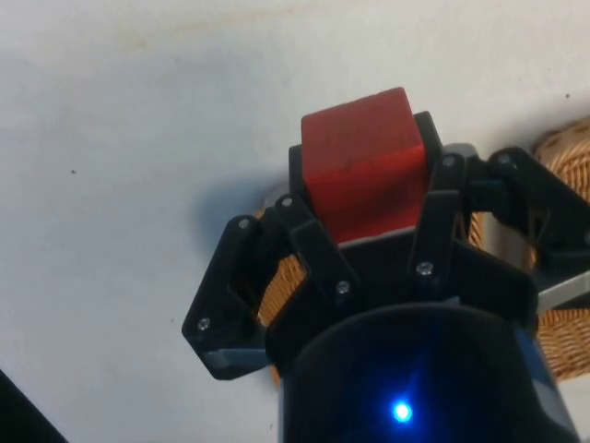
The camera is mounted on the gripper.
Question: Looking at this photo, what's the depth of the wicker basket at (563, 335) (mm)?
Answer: 595 millimeters

